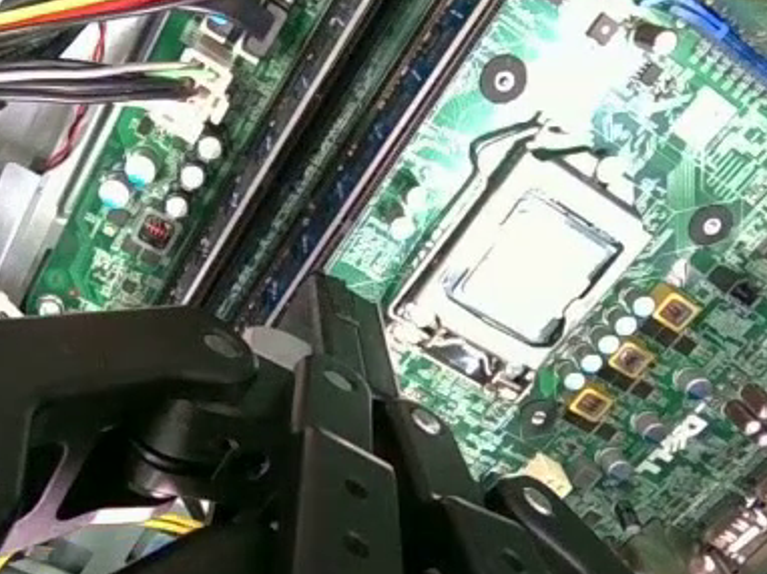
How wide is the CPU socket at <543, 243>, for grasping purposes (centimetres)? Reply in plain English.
roughly 6.5 centimeters
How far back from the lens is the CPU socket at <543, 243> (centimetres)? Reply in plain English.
It's 22.0 centimeters away.
